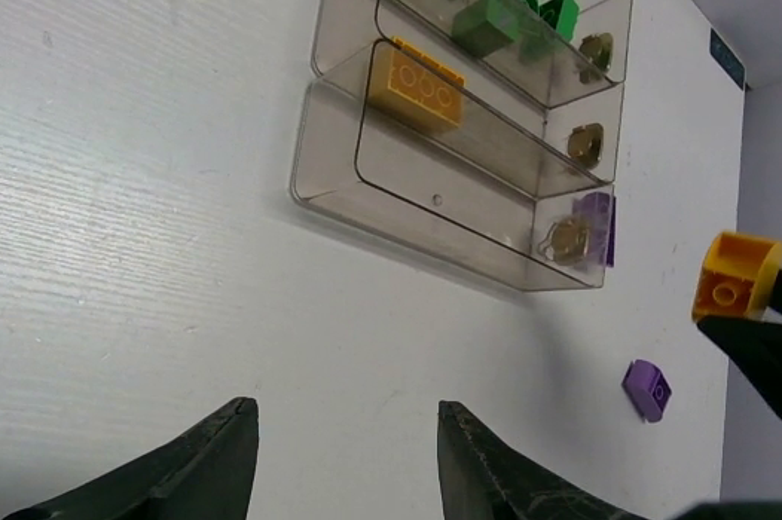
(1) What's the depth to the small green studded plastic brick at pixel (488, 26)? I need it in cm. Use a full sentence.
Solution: The camera sees the small green studded plastic brick at pixel (488, 26) at a depth of 39.6 centimeters.
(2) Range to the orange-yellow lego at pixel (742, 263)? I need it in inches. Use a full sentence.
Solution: The camera sees the orange-yellow lego at pixel (742, 263) at a depth of 13.6 inches.
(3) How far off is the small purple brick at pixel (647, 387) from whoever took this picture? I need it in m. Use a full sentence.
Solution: Relative to the camera, the small purple brick at pixel (647, 387) sits at a depth of 0.554 meters.
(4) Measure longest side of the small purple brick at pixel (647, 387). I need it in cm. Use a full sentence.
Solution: The real-world length of the small purple brick at pixel (647, 387) comes to approximately 5.7 centimeters.
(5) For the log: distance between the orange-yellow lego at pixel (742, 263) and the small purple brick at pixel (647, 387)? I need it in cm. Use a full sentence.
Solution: Taking depth into account, the orange-yellow lego at pixel (742, 263) and the small purple brick at pixel (647, 387) are 23.1 centimeters apart.
